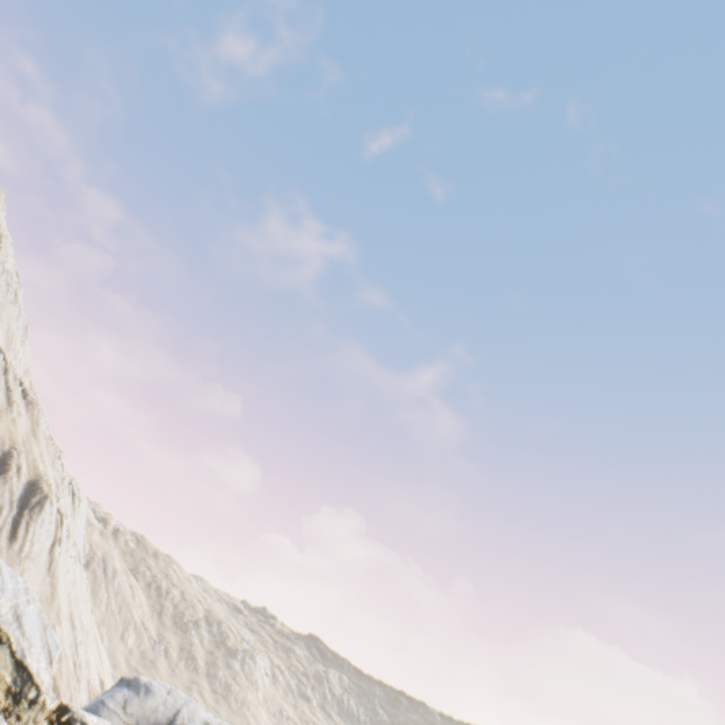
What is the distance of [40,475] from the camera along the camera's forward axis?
46.9m

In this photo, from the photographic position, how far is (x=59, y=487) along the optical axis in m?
51.1

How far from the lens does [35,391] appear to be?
7051cm

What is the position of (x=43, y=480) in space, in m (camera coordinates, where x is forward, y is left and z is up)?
(46.15, 27.16, -9.77)

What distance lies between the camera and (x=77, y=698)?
37467 mm

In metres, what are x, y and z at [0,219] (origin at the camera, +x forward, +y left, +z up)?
(70.57, 48.70, 19.72)

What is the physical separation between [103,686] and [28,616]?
106 feet

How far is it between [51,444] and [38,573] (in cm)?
1776

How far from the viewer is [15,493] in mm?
41779

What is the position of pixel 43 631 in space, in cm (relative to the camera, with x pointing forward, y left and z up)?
(1956, 1128, -937)

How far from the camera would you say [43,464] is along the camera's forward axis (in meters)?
50.1

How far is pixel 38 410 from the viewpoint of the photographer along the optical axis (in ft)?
182

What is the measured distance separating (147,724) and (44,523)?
2575 cm

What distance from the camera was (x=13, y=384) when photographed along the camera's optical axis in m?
53.2

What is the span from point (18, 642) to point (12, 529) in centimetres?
2680

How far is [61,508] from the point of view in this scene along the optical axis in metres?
47.1
